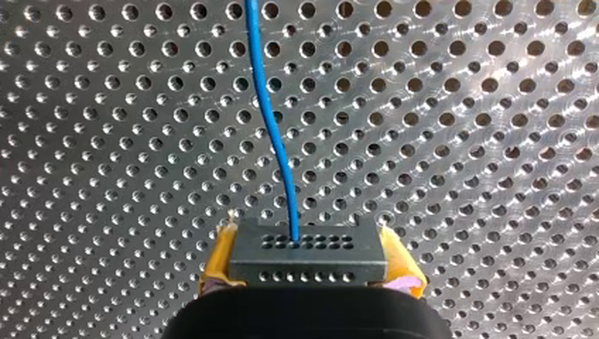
Between the spot at pixel (127, 202) and the spot at pixel (492, 21), the more distant from the lens is the spot at pixel (127, 202).
From the look of it, the spot at pixel (219, 116) is 10.5 inches from the camera.
Of the spot at pixel (574, 61) and the spot at pixel (141, 307), the more remote from the camera is the spot at pixel (141, 307).
Weighing the spot at pixel (48, 286) against the spot at pixel (249, 127) for camera distance, the nearer is the spot at pixel (249, 127).
